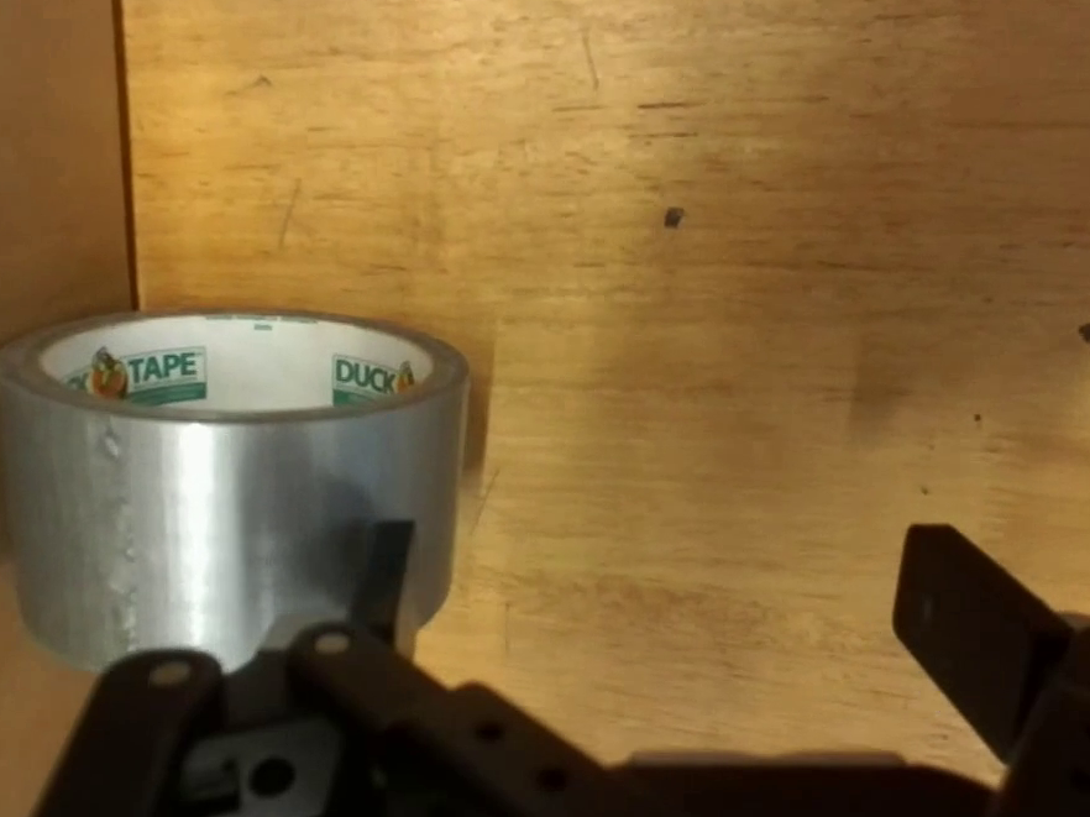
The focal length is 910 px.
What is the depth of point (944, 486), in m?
0.211
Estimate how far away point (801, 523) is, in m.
0.221
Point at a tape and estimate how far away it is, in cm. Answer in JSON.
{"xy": [224, 434], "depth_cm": 14.7}
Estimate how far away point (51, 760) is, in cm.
21.4
